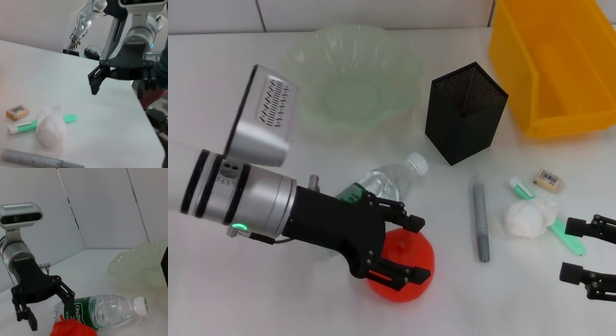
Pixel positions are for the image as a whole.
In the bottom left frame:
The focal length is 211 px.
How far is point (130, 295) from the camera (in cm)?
48.3
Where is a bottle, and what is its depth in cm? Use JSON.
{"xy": [108, 309], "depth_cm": 39.8}
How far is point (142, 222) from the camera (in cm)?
70.1
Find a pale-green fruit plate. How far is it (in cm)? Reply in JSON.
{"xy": [140, 264], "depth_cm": 57.6}
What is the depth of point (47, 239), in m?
1.003
